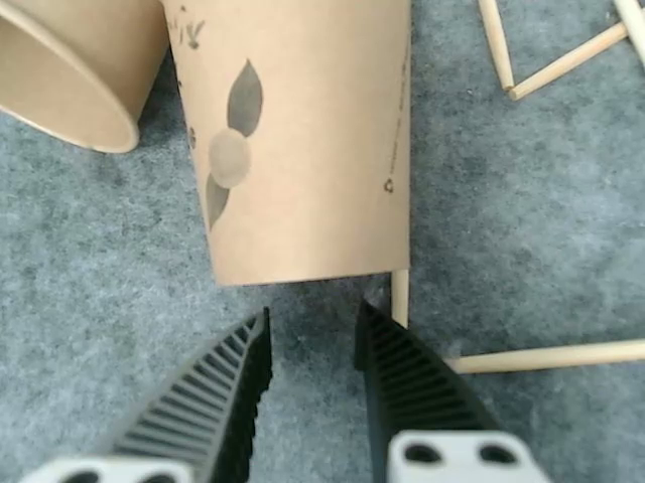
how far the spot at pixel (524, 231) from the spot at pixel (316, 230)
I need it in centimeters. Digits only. 7.0
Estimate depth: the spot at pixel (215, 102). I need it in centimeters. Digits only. 8.9
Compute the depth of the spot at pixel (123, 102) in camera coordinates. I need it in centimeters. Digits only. 10.8
